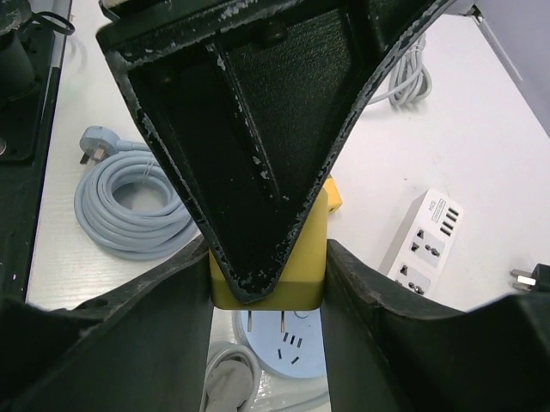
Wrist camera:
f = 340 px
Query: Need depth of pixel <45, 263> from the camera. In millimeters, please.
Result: around 292 mm
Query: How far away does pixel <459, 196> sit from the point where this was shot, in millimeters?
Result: around 430 mm
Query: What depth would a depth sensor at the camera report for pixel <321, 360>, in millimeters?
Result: around 276 mm
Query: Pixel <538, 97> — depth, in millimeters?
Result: around 576 mm
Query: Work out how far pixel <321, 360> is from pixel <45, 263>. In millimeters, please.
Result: around 251 mm
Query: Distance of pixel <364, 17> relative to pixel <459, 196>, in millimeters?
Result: around 416 mm
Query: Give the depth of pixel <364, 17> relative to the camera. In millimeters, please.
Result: around 78 mm
